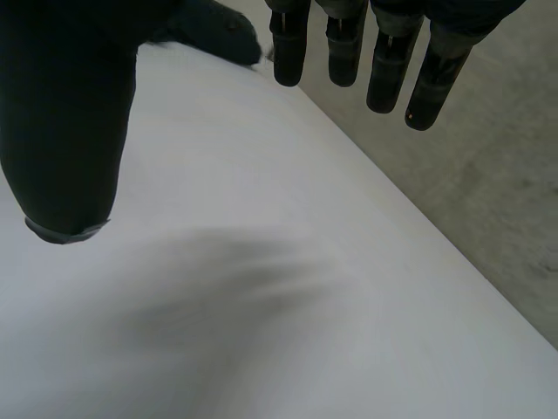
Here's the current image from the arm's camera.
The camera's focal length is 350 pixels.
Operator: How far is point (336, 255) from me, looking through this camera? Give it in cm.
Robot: 33.9 cm.
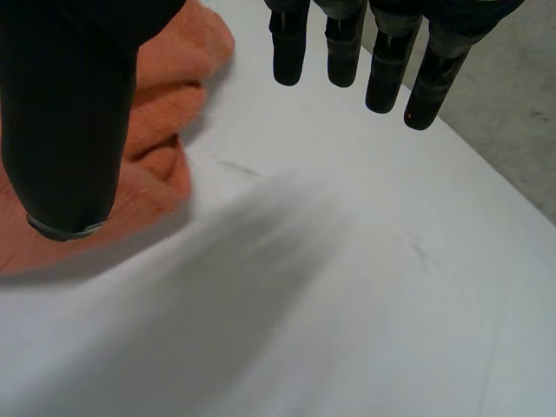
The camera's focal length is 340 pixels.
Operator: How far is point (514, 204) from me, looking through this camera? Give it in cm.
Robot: 58.1 cm.
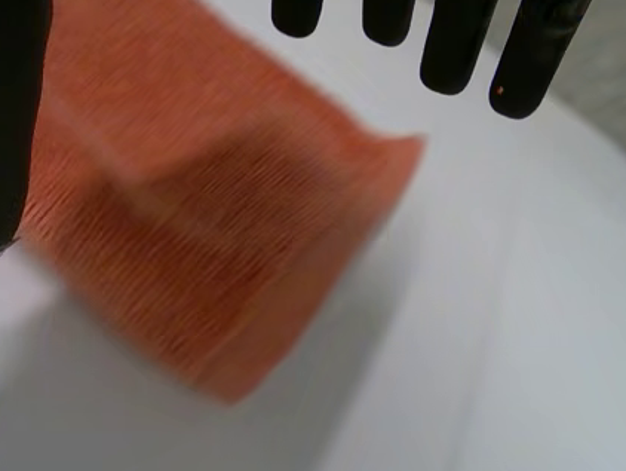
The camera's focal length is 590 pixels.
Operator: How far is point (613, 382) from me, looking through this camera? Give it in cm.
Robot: 29.5 cm.
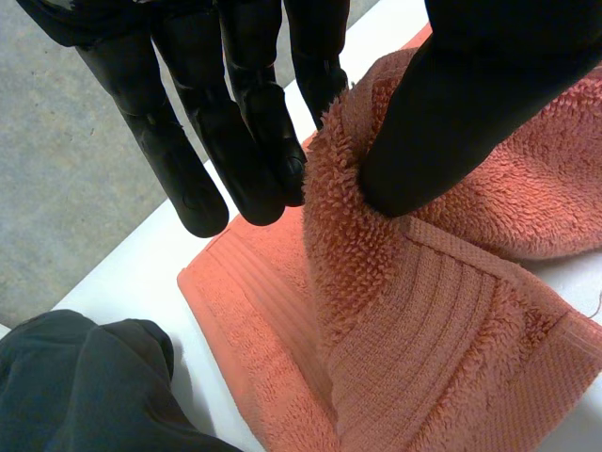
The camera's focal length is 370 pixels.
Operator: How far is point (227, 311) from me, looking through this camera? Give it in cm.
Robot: 28.2 cm.
